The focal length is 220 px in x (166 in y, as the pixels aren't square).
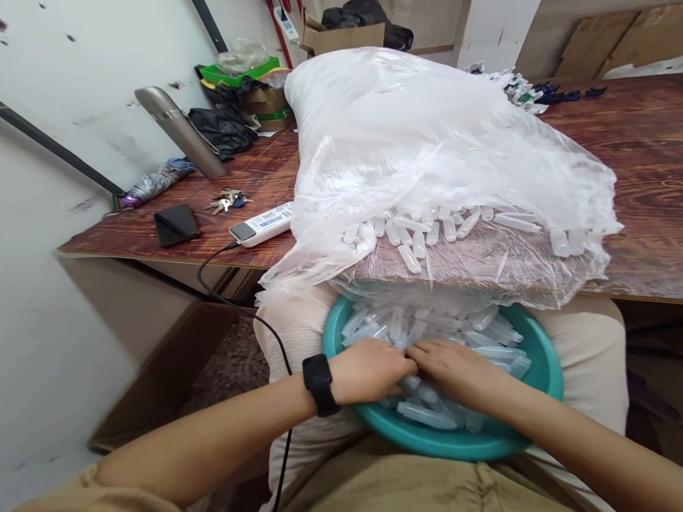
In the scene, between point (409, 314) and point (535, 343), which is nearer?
point (535, 343)

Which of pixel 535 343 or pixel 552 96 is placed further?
pixel 552 96

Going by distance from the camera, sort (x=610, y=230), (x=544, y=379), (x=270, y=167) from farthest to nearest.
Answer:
(x=270, y=167) → (x=610, y=230) → (x=544, y=379)

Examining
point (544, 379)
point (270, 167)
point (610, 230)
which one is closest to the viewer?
point (544, 379)

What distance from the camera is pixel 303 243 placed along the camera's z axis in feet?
0.94

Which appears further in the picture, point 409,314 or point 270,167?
point 270,167

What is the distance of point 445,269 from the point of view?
1.038 ft

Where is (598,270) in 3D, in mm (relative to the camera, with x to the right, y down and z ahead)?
(314, 24, 260)

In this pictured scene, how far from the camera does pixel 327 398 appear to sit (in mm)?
211

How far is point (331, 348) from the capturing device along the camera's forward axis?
307 millimetres

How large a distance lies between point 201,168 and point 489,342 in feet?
2.71

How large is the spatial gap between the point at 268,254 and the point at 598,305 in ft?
1.69

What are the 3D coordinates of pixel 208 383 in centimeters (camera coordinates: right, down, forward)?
(-50.9, 64.9, 89.2)

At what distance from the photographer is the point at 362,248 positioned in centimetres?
35.4

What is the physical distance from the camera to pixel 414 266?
32.2 cm

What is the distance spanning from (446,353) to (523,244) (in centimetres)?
24.3

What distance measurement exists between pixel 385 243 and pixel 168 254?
0.41 meters

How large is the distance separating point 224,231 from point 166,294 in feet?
1.75

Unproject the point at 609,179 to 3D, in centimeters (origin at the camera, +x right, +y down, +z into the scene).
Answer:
(41.1, -15.7, 32.4)

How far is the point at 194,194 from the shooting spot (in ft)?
1.98

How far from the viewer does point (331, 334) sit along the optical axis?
0.32m

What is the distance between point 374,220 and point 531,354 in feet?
1.15

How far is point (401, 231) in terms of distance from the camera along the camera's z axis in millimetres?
379
